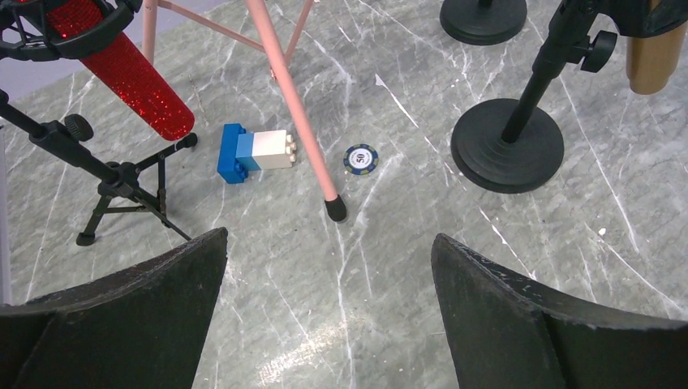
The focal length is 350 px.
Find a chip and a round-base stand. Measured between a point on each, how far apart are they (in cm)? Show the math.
Chip: pixel (362, 160), depth ≈ 40.2 cm
Round-base stand: pixel (509, 168), depth ≈ 35.9 cm
Offset in the image plane ≈ 15.0 cm
Depth offset = 40.2 − 35.9 = 4.3 cm
Total distance = √(offset in the image plane² + depth offset²) = √(15.0² + 4.3²) = 15.6 cm
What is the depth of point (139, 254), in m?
0.395
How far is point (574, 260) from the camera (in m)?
0.329
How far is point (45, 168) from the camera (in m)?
0.469
